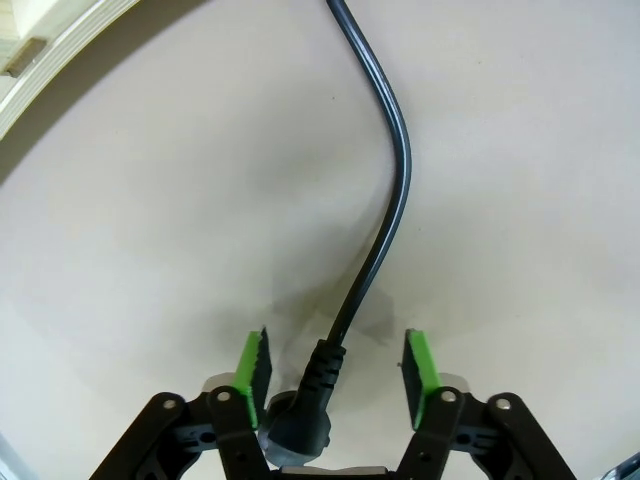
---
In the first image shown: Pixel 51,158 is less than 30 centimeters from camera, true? yep
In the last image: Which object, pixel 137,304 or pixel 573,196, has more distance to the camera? pixel 137,304
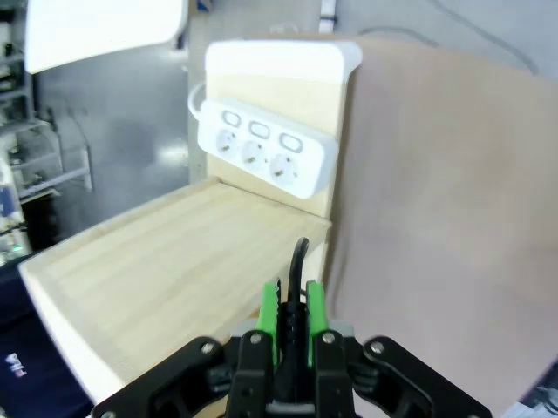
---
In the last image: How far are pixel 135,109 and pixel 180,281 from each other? approx. 234.0 centimeters
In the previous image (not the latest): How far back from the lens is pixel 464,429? approx. 8.9 centimeters
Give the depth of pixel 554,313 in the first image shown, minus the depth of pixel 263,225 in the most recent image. -20.2 centimeters
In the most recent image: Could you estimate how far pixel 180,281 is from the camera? approx. 25.6 centimeters
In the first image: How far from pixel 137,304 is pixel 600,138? approx. 24.5 centimeters
